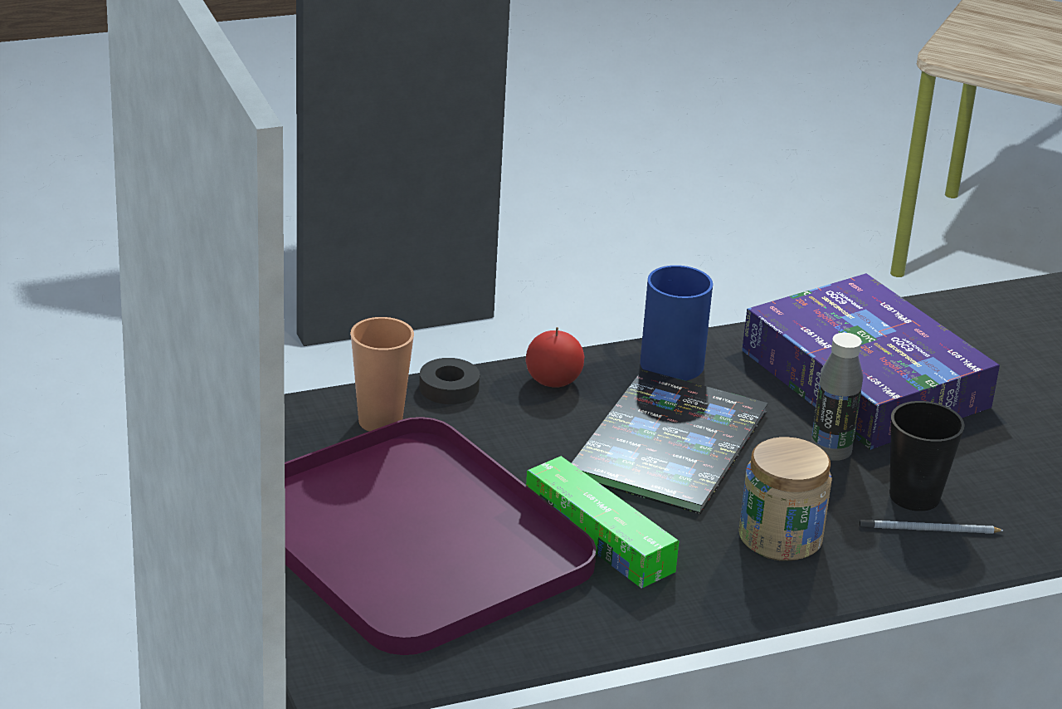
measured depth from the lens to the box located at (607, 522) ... 2.25 meters.
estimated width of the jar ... 0.08 meters.
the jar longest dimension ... 0.12 meters.
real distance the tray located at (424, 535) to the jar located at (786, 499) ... 0.36 meters.
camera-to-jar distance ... 2.23 meters.
